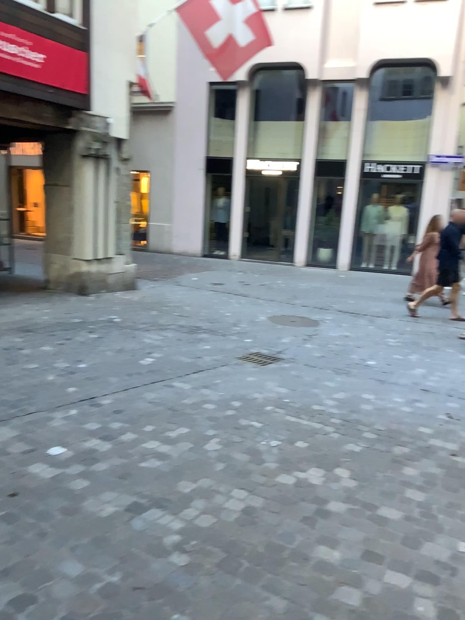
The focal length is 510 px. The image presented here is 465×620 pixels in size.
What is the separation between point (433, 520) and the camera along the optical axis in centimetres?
243

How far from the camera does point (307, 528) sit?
2.28m

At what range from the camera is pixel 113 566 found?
6.28ft

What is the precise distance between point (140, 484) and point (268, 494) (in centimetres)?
64

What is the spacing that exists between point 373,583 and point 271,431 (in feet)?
4.79

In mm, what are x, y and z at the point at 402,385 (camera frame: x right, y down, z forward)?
(1552, 746, 4680)

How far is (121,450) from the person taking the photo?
2.90 meters

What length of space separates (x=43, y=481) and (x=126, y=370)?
6.36 ft

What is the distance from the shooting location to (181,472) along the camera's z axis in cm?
270

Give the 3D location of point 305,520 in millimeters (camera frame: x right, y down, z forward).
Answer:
(334, 988, 2336)

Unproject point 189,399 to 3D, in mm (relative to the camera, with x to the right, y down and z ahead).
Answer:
(-319, 720, 3840)

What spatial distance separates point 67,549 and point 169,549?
392 mm

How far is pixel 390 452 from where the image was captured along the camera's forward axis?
3199 millimetres

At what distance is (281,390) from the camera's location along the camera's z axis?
4250 millimetres

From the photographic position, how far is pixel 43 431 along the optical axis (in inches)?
121

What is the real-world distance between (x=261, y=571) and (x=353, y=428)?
1.75 meters

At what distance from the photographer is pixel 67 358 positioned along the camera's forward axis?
15.1 feet
